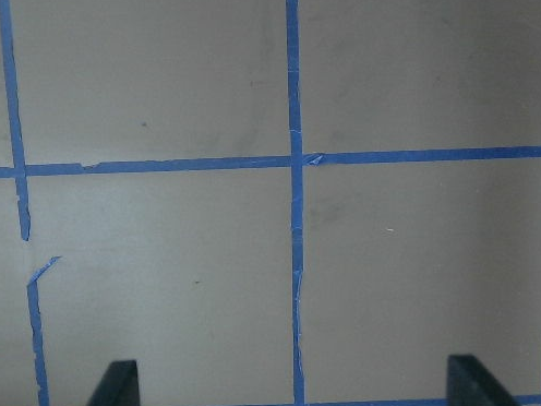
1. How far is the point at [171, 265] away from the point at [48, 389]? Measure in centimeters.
It comes to 17.0 cm.
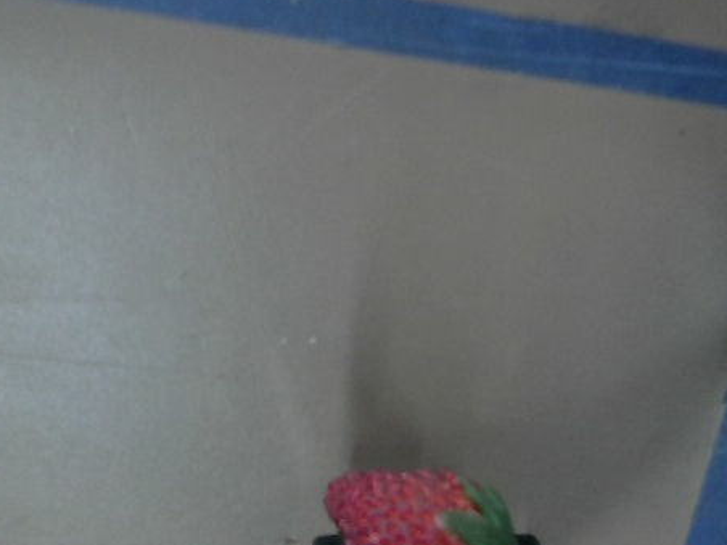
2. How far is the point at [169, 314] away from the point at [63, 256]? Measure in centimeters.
It comes to 2.4 cm.
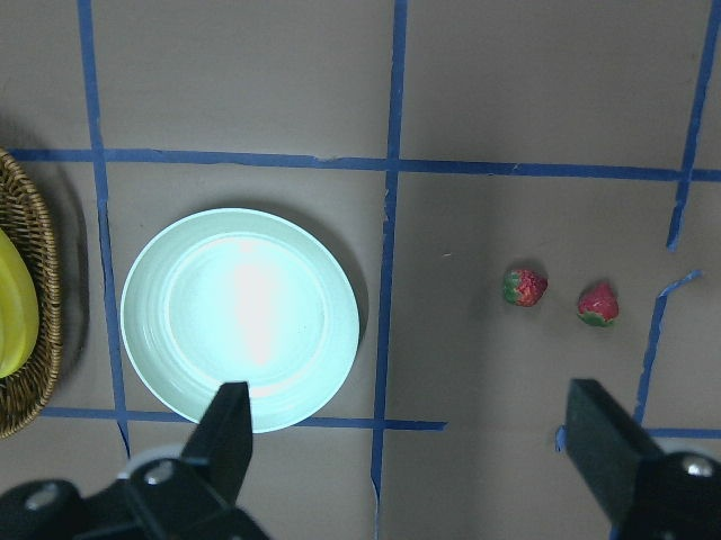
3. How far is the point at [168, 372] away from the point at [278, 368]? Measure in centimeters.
It comes to 9.5 cm.
